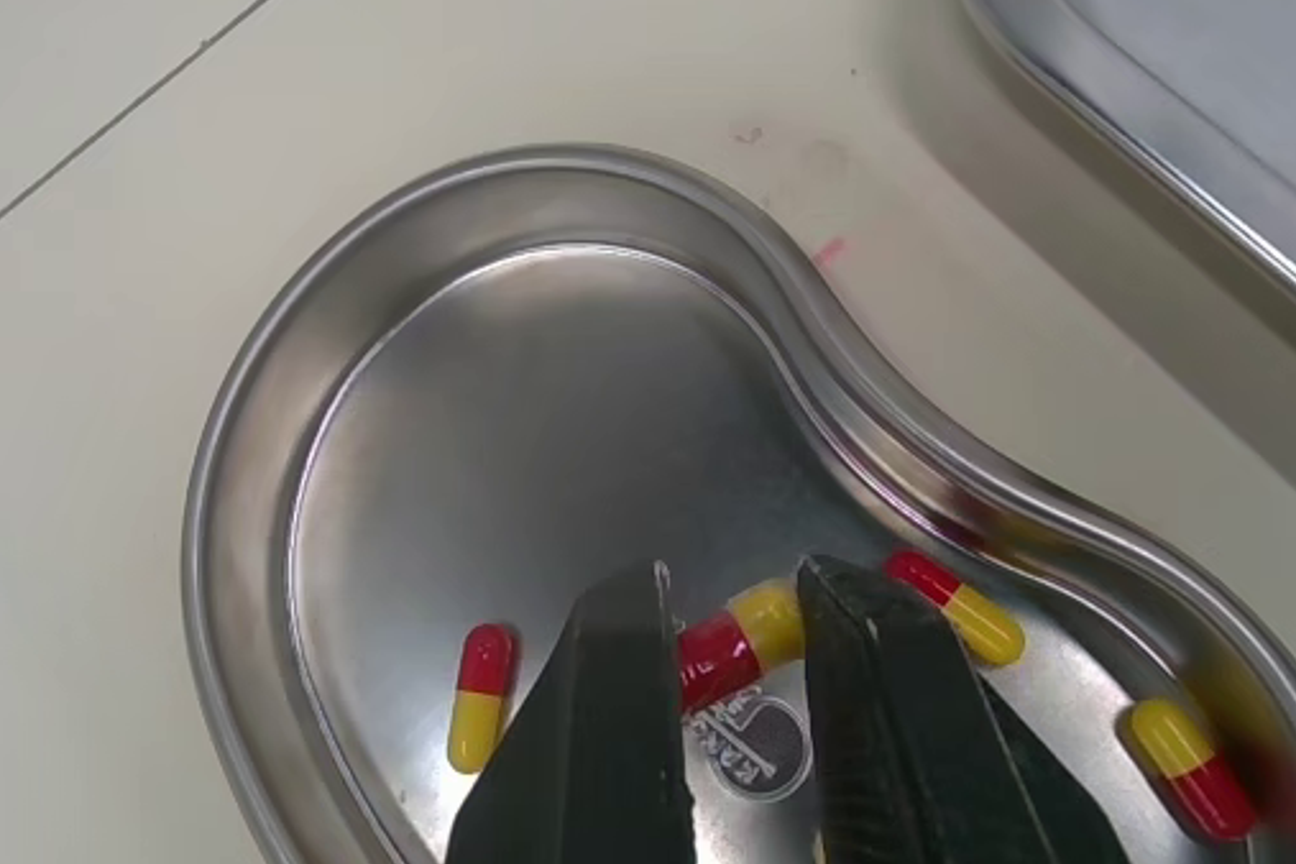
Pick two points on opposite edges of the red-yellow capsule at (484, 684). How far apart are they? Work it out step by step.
Actual size ≈ 2.4 cm
Edges: (471, 774), (493, 625)
Size in pixels = √((493 - 471)² + (774 - 625)²) = 151 px
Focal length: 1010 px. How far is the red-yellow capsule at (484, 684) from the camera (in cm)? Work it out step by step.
Depth = focal length · actual size / size in pixels = 1010 · 2.4 / 151 = 16.1 cm
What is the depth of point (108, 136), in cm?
21.7
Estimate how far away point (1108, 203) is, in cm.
16.8
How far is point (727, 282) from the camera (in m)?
0.16
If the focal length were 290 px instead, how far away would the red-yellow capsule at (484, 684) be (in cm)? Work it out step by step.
Depth = focal length · actual size / size in pixels = 290 · 2.4 / 151 = 4.6 cm
